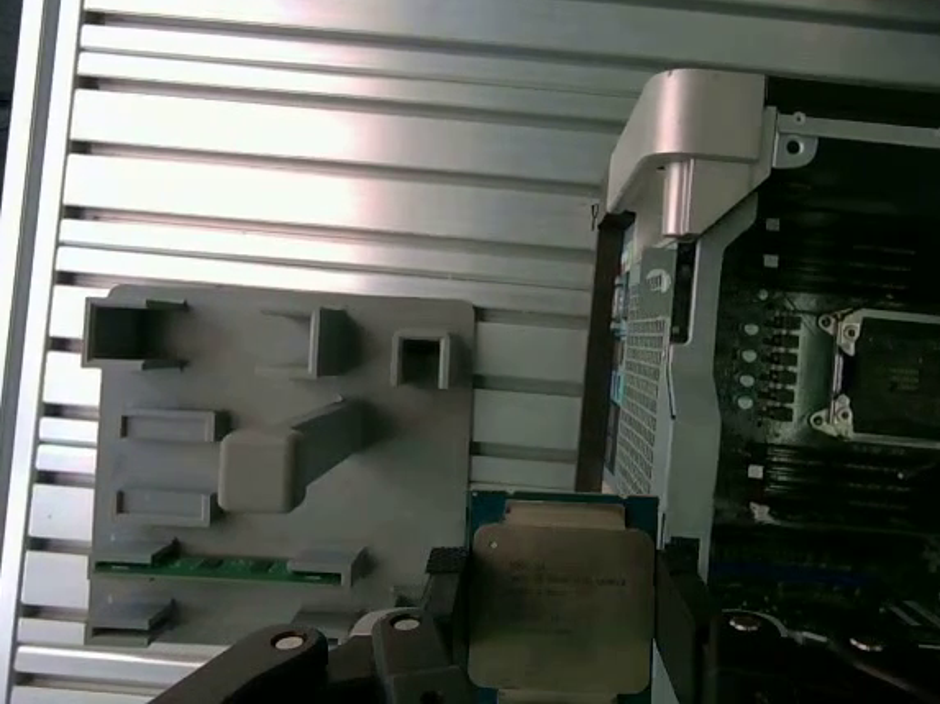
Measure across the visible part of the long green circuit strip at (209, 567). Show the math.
Physical size ≈ 13.2 cm
Edge pixels: (95, 563), (335, 573)
Size in pixels = √((335 - 95)² + (573 - 563)²) = 240 px
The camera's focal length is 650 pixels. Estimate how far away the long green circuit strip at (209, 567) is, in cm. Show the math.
Distance = focal length · physical size / size in pixels = 650 · 13.2 / 240 = 35.8 cm
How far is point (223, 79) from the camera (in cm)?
39.3
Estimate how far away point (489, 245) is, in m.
0.391
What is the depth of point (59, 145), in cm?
39.1
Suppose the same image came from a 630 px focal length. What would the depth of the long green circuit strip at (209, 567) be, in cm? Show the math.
Distance = focal length · physical size / size in pixels = 630 · 13.2 / 240 = 34.6 cm
